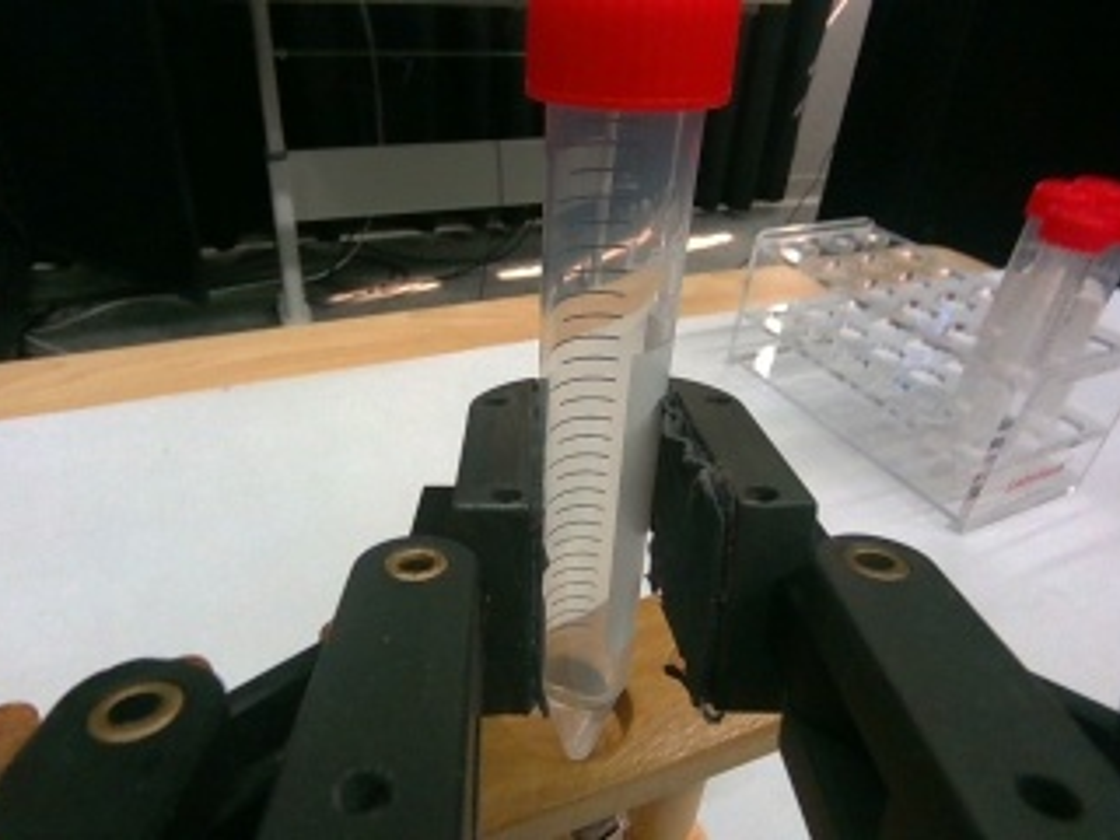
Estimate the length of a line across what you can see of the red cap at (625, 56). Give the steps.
Physical size ≈ 1.8 cm
Endpoints: (530, 56), (733, 56)
Apparent size = 733 - 530 = 203 px
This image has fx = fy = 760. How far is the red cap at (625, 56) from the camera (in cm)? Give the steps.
Distance = focal length · physical size / apparent size = 760 · 1.8 / 203 = 6.7 cm
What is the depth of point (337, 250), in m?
2.08
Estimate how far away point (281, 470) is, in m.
0.32
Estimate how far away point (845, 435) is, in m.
0.36
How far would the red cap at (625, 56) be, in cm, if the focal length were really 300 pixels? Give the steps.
Distance = focal length · physical size / apparent size = 300 · 1.8 / 203 = 2.7 cm
